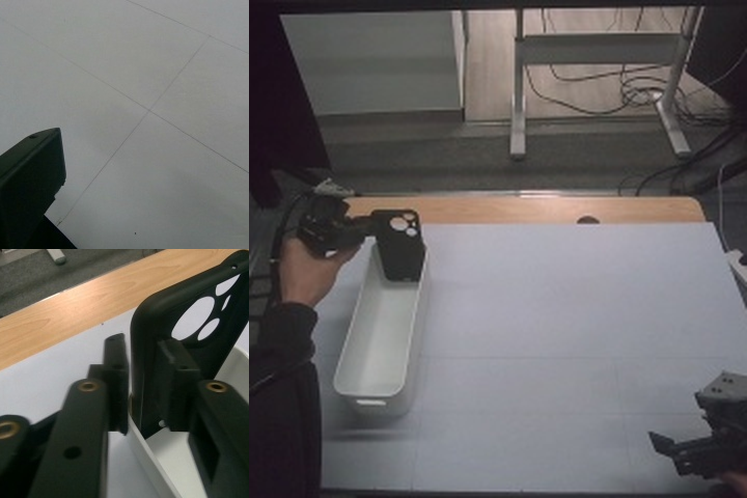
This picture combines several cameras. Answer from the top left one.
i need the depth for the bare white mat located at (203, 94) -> 7 inches
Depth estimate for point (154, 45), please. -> 8 inches
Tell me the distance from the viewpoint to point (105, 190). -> 7 inches
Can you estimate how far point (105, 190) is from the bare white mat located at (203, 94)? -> 4 inches
